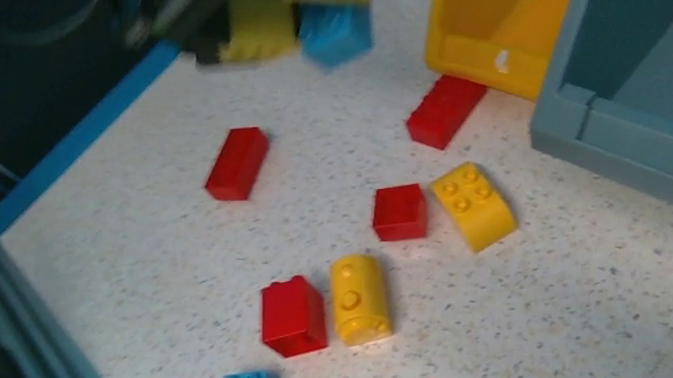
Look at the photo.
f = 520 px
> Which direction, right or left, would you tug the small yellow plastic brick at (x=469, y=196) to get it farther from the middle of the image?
right
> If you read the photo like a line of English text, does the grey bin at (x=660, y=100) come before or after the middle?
after
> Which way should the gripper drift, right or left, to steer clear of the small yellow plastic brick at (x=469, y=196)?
left
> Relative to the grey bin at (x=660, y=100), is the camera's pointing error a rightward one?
no
